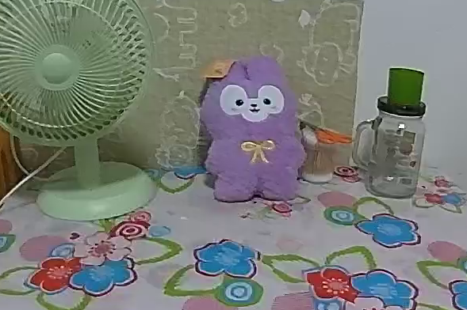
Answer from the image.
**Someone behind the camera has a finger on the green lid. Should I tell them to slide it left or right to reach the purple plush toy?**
Left.

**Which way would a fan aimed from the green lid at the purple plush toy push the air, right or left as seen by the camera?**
Left.

